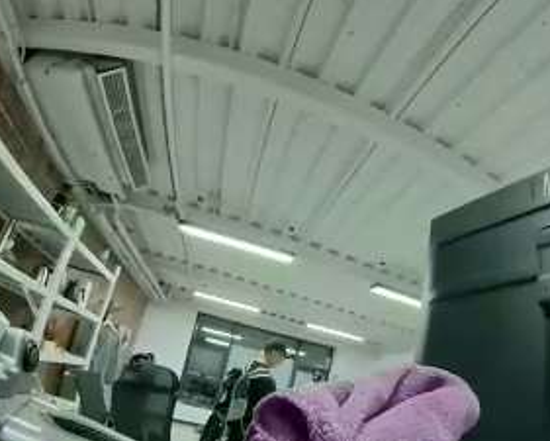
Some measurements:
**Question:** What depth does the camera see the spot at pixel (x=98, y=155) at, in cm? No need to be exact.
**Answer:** 234 cm

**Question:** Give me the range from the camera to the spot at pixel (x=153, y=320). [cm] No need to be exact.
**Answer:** 403 cm

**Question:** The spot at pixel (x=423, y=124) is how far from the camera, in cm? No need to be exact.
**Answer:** 176 cm

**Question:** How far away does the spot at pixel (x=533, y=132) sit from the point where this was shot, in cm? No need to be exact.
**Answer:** 145 cm

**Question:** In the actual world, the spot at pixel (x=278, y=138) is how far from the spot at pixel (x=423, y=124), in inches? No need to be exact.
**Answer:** 39 in

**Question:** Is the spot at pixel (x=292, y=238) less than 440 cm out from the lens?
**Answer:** yep

